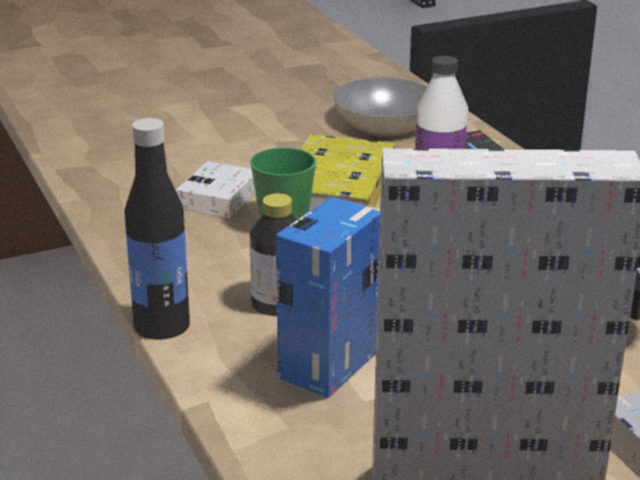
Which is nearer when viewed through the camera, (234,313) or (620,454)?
(620,454)

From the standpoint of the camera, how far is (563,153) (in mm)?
922

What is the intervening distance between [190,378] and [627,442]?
0.42 m

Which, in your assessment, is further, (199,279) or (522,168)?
(199,279)

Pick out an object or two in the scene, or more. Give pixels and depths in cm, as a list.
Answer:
- box [327,295]: 111.4 cm

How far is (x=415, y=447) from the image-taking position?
3.290ft

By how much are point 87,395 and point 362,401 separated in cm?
116.5

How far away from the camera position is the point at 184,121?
5.798ft

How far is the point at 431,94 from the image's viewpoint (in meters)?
1.44

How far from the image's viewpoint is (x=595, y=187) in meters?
0.89

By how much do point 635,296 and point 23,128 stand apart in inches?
36.19

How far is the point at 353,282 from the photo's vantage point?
1148 mm

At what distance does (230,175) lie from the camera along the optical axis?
1544 mm

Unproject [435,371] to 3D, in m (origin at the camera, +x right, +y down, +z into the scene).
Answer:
(0.093, 0.105, 0.966)

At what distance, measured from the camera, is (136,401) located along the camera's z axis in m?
2.21

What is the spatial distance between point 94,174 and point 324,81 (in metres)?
0.46

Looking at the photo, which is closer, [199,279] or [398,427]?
[398,427]

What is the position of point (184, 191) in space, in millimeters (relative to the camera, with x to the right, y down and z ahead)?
(-169, -61, 1505)
